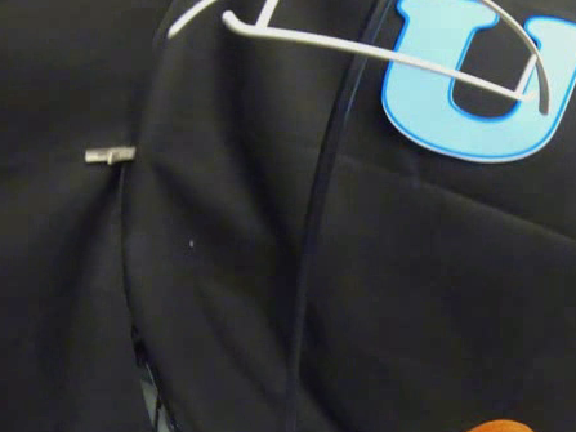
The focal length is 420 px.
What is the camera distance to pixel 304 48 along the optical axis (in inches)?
27.82

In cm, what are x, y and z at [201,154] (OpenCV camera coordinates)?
(-19.4, -15.4, 87.6)

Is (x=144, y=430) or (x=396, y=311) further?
(x=144, y=430)

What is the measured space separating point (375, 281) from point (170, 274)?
52.1 centimetres

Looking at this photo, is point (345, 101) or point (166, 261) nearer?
point (345, 101)

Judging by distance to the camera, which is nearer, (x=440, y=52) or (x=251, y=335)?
(x=440, y=52)

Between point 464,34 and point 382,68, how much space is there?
0.145m

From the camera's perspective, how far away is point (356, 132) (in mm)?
676

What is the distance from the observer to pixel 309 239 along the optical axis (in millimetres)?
469

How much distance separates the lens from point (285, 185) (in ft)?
2.563

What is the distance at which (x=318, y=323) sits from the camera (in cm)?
82.2

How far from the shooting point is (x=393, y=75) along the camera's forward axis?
1.975 feet

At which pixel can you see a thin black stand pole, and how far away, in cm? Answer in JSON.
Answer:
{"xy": [297, 333], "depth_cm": 51.6}

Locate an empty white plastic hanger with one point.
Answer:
(371, 36)

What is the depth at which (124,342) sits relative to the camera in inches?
39.21

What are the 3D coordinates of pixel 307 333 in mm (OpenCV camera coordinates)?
(35, 279, 850)

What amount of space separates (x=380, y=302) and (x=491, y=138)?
1.259 feet

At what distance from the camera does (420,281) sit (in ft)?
2.190

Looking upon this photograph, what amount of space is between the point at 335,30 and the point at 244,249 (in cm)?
52.2
